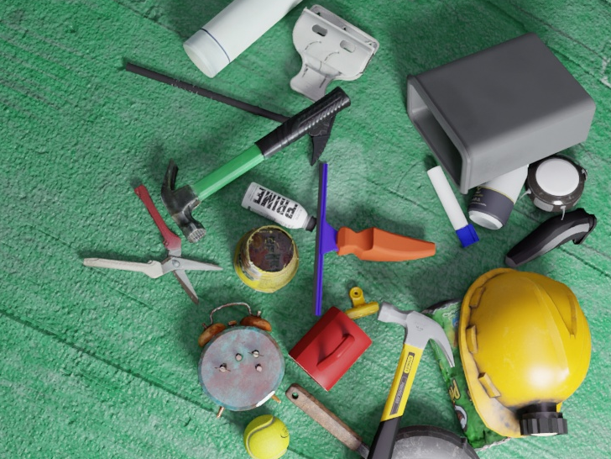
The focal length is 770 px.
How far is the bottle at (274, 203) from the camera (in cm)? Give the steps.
Opposite edges: (245, 192), (314, 226)
Actual size across the line of sight: about 11.7 cm
Size in the image = sqrt((314 - 245)^2 + (226 - 192)^2) = 77 px
Distance from the camera = focal length * actual size / size in the image = 770 * 11.7 / 77 = 117.0 cm
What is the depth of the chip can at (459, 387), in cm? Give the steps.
Opposite edges: (437, 303), (488, 447)
Actual size across the line of sight: about 23.0 cm
Size in the image = sqrt((488 - 437)^2 + (447 - 303)^2) = 153 px
Distance from the camera = focal length * actual size / size in the image = 770 * 23.0 / 153 = 115.8 cm
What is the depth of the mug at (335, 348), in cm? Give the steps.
Opposite edges: (355, 322), (308, 374)
Actual size across the line of sight: about 10.1 cm
Size in the image = sqrt((355 - 308)^2 + (374 - 322)^2) = 70 px
Distance from the camera = focal length * actual size / size in the image = 770 * 10.1 / 70 = 111.1 cm
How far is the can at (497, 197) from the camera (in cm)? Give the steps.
Opposite edges: (524, 165), (492, 229)
Actual size across the line of sight: about 11.2 cm
Size in the image = sqrt((524 - 492)^2 + (229 - 165)^2) = 72 px
Distance from the camera = focal length * actual size / size in the image = 770 * 11.2 / 72 = 119.8 cm
